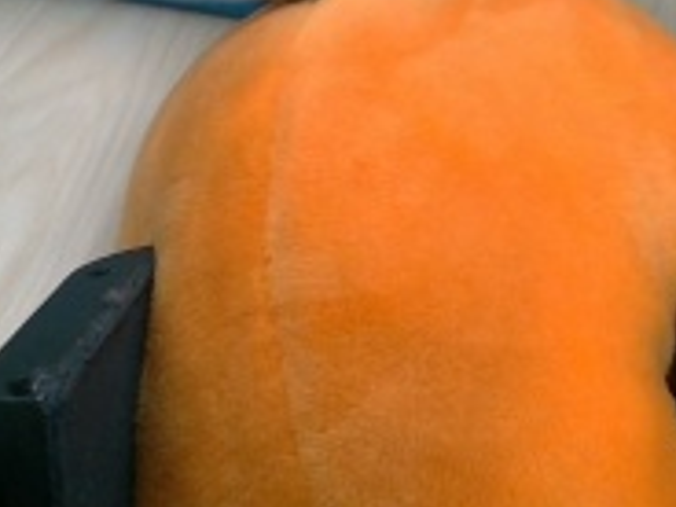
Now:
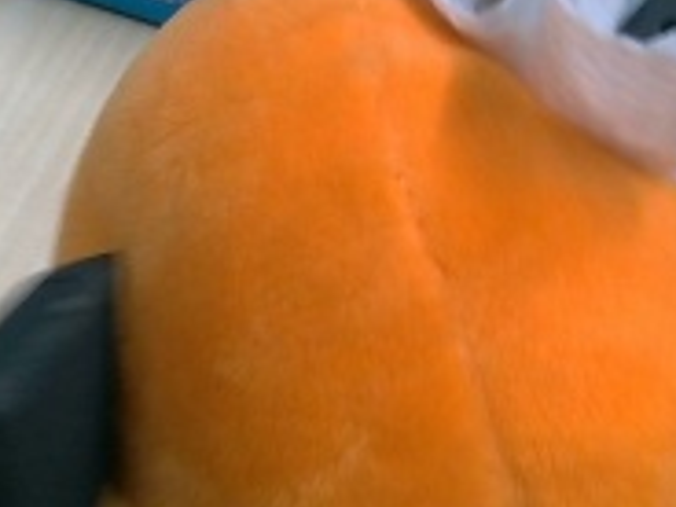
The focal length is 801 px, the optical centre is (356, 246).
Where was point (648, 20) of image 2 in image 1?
moved
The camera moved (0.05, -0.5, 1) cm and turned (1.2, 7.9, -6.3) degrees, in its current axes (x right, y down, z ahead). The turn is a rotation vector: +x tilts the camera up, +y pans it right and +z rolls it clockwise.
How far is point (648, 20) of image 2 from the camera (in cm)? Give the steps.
In image 1: it moved, so can't triangulate
Estimated depth ≈ 9.2 cm
